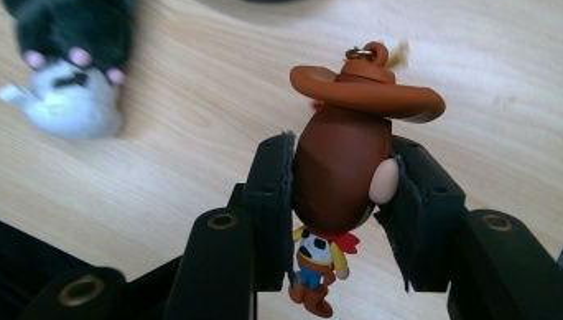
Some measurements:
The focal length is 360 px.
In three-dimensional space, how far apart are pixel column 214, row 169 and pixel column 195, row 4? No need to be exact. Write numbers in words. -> One hundred twenty-six millimetres.
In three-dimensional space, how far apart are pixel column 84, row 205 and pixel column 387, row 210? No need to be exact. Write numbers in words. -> Two hundred sixty-three millimetres.
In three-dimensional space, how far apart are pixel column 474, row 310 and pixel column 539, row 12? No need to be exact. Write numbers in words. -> Two hundred seventy-eight millimetres.
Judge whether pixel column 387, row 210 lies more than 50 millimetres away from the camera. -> Yes.
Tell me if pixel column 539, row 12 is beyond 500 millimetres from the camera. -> No.
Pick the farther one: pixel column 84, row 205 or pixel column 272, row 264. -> Pixel column 84, row 205.
